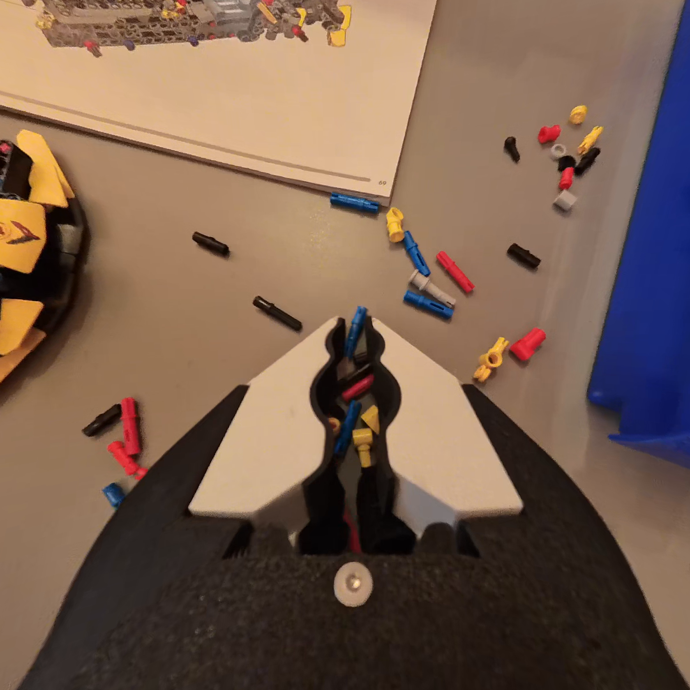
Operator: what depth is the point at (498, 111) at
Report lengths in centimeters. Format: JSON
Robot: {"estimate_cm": 17.8}
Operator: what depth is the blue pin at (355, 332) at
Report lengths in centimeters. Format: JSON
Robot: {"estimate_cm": 15.0}
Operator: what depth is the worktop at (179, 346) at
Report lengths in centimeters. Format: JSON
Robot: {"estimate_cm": 15.2}
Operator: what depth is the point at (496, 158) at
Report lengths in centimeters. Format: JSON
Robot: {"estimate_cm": 17.3}
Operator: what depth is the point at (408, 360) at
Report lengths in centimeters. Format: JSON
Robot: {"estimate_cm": 10.5}
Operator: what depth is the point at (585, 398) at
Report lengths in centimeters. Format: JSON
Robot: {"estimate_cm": 14.9}
